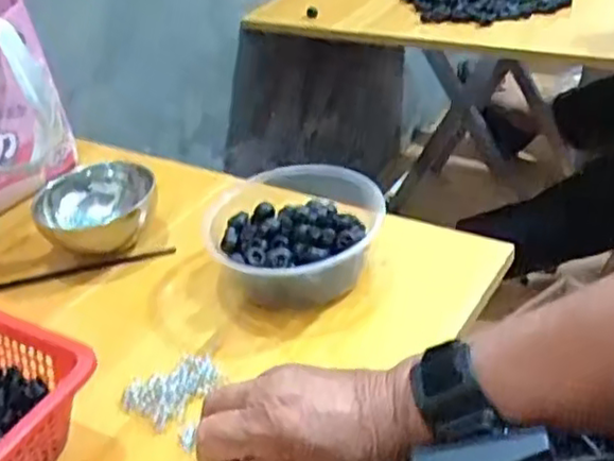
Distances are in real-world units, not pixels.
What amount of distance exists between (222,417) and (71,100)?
3.010ft

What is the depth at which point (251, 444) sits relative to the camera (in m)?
0.38

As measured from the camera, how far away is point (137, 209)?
638mm

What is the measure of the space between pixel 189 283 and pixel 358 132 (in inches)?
46.43

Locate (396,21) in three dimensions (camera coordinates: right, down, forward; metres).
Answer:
(0.126, -0.296, 1.018)

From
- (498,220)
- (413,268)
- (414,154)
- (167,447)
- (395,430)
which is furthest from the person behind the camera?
(414,154)

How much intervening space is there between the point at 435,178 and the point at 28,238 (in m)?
1.19

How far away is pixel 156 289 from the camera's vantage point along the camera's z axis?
1.983 ft

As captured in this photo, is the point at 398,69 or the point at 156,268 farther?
the point at 398,69

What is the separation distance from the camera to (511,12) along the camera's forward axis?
1003 millimetres

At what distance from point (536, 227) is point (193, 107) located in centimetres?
60.8

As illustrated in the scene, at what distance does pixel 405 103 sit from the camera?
1655 millimetres

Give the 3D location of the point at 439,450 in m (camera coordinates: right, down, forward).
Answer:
(0.067, 0.112, 0.364)

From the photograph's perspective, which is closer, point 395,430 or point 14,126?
point 395,430

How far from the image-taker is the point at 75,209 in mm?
667

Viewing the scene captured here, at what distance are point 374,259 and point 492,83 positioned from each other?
3.183ft

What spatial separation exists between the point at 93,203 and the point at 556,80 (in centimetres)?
109.7

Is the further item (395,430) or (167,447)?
(167,447)

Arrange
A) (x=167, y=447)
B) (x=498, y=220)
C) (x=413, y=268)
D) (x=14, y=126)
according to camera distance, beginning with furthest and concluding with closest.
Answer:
(x=498, y=220) → (x=14, y=126) → (x=413, y=268) → (x=167, y=447)

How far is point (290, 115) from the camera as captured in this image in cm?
168.5

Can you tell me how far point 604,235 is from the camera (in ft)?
3.83

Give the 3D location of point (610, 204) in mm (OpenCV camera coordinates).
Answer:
(475, -41, 1129)

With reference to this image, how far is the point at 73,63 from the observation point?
1185 millimetres
